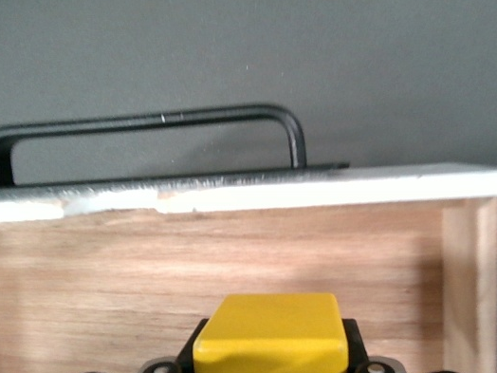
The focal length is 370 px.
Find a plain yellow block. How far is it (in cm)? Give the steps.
Pixel: (271, 356)
Endpoints: (194, 366), (347, 366)
Size in pixels = 347 − 194 = 153 px
True size ≈ 4.8 cm
Distance = focal length × true size ÷ size in pixels = 370 × 4.8 ÷ 153 = 11.6 cm
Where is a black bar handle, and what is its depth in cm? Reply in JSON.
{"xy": [4, 138], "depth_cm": 17.9}
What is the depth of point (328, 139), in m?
0.311
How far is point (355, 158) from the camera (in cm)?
31.3
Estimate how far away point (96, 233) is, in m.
0.215
